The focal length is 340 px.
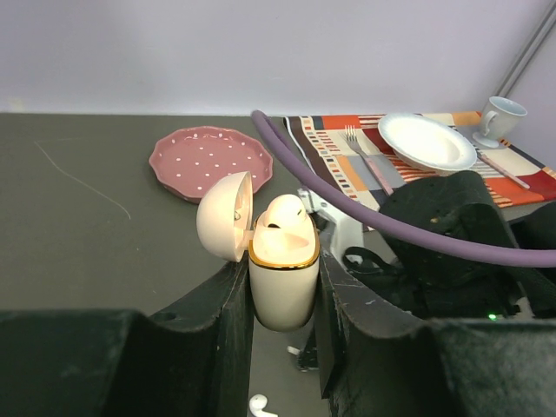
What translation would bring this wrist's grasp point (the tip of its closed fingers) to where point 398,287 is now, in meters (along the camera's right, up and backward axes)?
(0.090, -0.042, -0.115)

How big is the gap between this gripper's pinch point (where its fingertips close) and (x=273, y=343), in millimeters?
261

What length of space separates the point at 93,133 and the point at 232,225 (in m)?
0.592

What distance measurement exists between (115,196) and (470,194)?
0.459 m

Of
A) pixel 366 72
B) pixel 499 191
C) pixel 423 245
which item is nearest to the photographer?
pixel 423 245

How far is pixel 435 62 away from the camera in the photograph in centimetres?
79.1

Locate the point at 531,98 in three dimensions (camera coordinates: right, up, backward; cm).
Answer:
(62.4, 27.7, -84.2)

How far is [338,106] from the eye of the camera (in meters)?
0.801

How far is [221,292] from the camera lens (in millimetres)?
93

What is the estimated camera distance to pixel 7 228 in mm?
418

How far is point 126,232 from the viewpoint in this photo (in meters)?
0.446

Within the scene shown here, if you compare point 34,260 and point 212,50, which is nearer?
point 34,260

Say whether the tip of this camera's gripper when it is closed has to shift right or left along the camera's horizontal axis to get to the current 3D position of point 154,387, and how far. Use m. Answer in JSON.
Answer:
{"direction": "left", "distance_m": 0.018}

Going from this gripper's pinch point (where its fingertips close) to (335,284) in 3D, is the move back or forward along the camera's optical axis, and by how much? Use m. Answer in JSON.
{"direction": "back", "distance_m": 0.051}

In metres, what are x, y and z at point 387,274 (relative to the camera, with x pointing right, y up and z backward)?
(0.085, -0.053, -0.275)

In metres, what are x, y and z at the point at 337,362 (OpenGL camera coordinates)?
(0.011, -0.031, -0.068)

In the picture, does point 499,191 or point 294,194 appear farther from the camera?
point 499,191

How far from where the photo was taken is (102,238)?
1.421 feet

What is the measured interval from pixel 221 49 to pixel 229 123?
0.138 m

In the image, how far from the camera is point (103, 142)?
574 mm

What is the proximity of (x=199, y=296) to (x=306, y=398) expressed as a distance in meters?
0.305

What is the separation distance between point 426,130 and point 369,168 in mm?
213

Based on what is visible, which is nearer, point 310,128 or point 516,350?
point 516,350

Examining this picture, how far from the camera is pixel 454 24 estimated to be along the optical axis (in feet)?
2.421

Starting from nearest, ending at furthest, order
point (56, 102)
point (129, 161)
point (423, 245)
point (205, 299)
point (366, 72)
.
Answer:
point (205, 299)
point (423, 245)
point (129, 161)
point (56, 102)
point (366, 72)

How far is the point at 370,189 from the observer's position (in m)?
0.605

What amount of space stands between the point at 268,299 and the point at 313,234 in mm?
27
